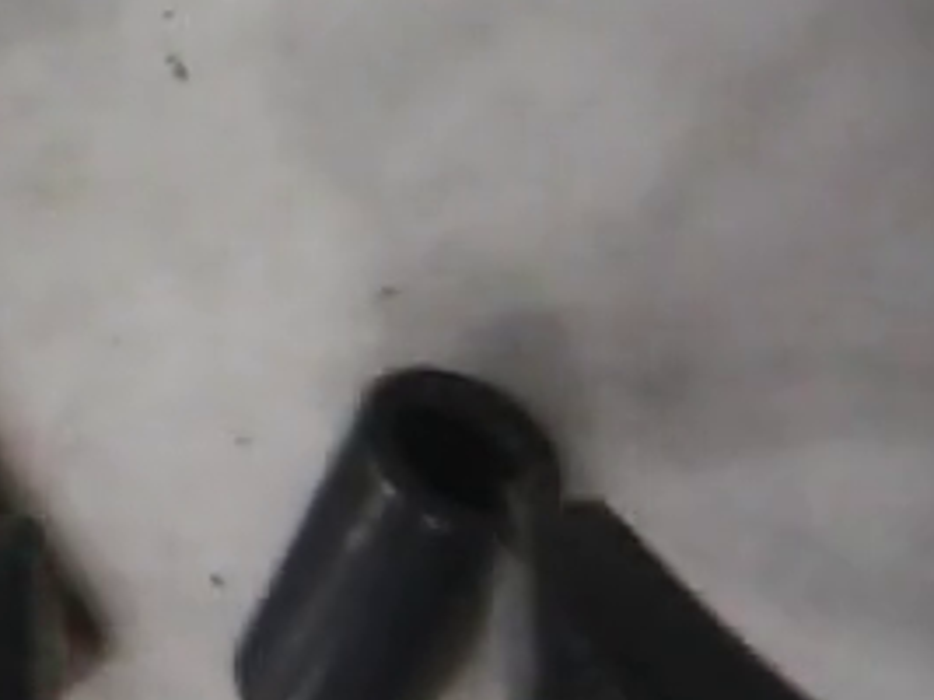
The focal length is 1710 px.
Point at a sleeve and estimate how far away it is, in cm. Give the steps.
Location: (383, 565)
Endpoints: (298, 527), (477, 622)
Span in pixels = √((477 - 298)² + (622 - 527)²) = 203 px
Real span ≈ 1.7 cm
Distance = focal length · real span / span in pixels = 1710 · 1.7 / 203 = 14.3 cm
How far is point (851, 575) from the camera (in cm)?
13.1
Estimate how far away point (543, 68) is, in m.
0.133
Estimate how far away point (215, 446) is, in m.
0.167
